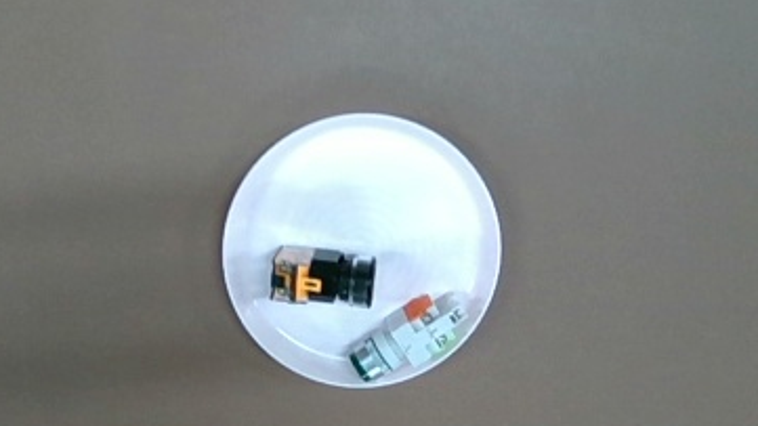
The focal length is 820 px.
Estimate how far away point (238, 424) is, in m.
0.59
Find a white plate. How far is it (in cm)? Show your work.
Location: (372, 185)
Endpoints: (223, 250), (500, 250)
Apparent span = 500 - 223 = 277 px
True span ≈ 18.3 cm
Depth = focal length · true span / apparent span = 820 · 18.3 / 277 = 54.2 cm
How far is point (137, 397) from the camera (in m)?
0.58
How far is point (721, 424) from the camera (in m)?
0.59
